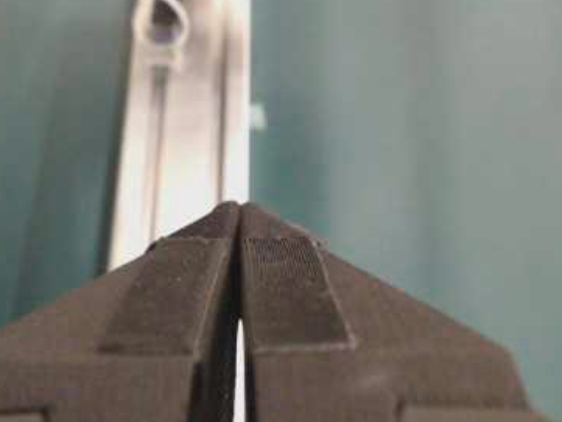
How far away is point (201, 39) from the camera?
0.519 meters

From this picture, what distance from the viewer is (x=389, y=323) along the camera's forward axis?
0.309 ft

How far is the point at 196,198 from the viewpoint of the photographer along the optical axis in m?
0.454

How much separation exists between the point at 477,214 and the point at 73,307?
404 millimetres

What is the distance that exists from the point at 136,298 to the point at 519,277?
0.385 meters

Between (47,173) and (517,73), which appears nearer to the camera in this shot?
(47,173)

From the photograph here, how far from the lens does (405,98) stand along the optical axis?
1.745ft

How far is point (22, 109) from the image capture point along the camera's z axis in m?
0.509

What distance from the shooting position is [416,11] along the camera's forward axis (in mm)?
574

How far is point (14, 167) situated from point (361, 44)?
0.666 ft

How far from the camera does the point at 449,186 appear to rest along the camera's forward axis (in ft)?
1.627

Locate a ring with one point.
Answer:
(162, 21)

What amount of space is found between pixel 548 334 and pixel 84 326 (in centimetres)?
38.2

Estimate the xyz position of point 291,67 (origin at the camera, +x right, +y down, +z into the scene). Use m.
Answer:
(0.006, -0.078, 0.540)

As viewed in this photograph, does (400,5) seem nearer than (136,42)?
No

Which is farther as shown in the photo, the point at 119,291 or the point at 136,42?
the point at 136,42

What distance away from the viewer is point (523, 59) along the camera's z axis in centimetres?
55.5

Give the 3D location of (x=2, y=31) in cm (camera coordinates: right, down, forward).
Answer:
(-15.4, -9.9, 54.3)
